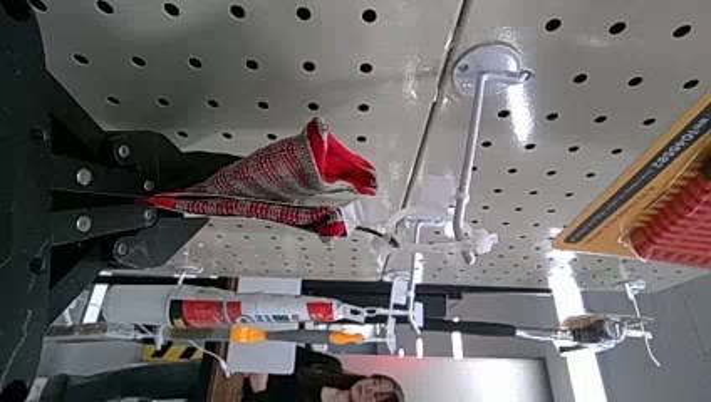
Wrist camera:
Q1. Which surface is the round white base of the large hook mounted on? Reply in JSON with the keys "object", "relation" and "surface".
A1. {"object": "round white hook base", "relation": "on", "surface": "white perforated panel"}

Q2. Is the point at (x=540, y=347) nearer to the point the photo was taken from than the metal hook @ (x=472, y=158)? Answer yes or no.
A2. no

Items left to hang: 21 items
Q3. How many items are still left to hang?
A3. There are 21 items left to hang.

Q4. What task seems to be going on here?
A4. The gripper seems to be hanging an item on a hook or taking it off one.

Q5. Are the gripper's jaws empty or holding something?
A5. The gripper's jaws are holding something.

Q6. What is the true 3D distance from the point at (x=616, y=231) to the metal hook @ (x=472, y=158)? Use a full sentence.
A6. The actual distance between the point at (x=616, y=231) and the metal hook @ (x=472, y=158) is close to 7.0 cm.

